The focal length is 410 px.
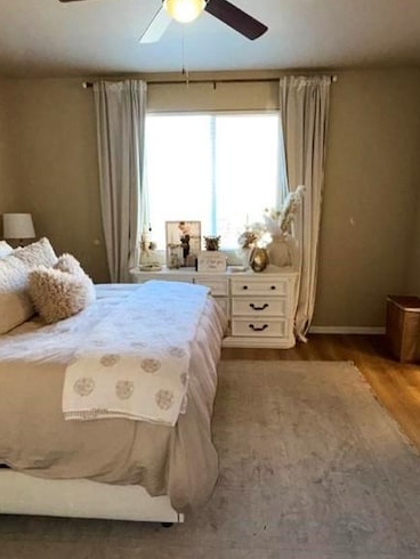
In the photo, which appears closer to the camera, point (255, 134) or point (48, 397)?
point (48, 397)

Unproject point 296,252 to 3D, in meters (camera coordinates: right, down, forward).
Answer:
(0.86, -0.24, 4.08)

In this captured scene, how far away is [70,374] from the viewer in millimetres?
1605

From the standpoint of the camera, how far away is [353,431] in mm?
2439

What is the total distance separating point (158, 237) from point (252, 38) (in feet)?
7.58

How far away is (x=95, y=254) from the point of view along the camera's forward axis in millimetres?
4467

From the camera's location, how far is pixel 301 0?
102 inches

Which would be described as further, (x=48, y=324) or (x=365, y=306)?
(x=365, y=306)

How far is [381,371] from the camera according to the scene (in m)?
3.36

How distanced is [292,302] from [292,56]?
2.12 metres

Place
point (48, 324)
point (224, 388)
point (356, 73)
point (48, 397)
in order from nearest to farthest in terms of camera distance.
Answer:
1. point (48, 397)
2. point (48, 324)
3. point (224, 388)
4. point (356, 73)

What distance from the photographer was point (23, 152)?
4.32m

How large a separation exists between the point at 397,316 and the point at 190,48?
2838mm

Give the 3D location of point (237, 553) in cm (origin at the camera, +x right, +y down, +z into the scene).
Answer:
(11, 112, 155)

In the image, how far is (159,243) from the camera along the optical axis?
437 cm

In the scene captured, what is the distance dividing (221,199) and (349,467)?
9.45 ft

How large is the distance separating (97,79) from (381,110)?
107 inches

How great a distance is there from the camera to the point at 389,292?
4.21 meters

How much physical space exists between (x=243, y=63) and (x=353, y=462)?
3.36 metres

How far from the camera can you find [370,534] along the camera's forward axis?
1657mm

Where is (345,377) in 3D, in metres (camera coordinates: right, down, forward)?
(1.10, 0.81, 3.22)

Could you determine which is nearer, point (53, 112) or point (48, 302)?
point (48, 302)

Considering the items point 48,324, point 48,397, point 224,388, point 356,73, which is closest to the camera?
point 48,397
